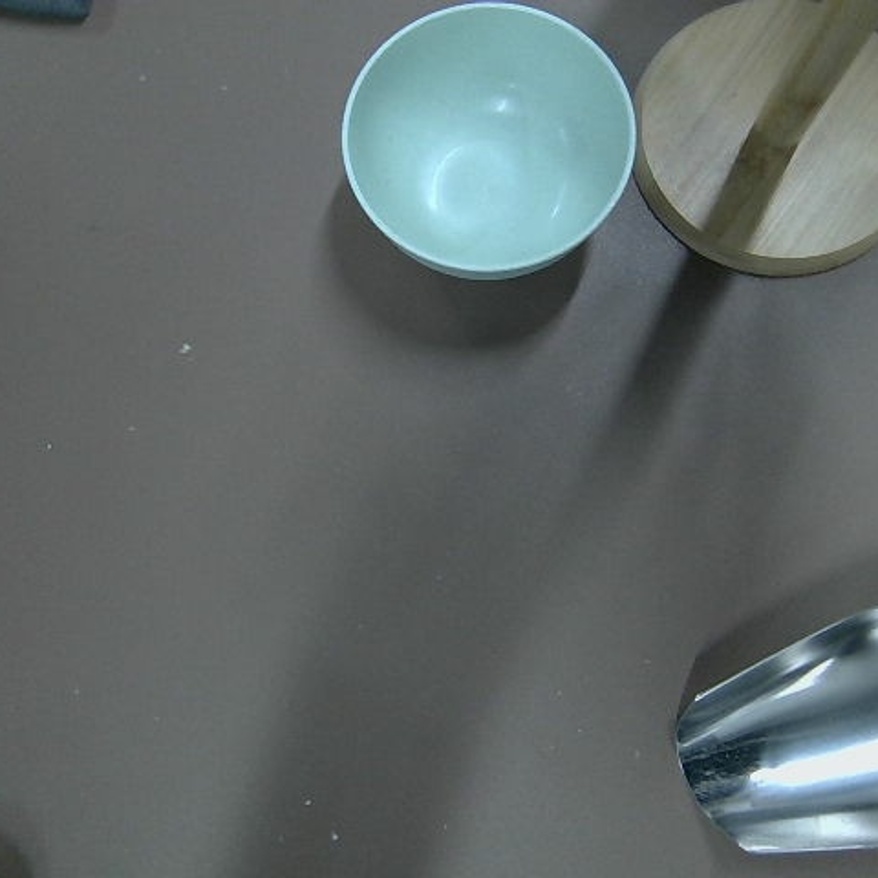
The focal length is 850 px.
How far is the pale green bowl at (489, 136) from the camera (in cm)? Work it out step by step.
Actual size: about 13.2 cm
Opposite edges: (388, 236), (587, 37)
Size in pixels = sqrt((587 - 388)^2 + (236 - 37)^2) = 281 px
Distance = focal length * actual size / size in pixels = 850 * 13.2 / 281 = 39.9 cm
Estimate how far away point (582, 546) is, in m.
0.408
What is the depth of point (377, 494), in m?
0.416
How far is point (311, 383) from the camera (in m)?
0.428
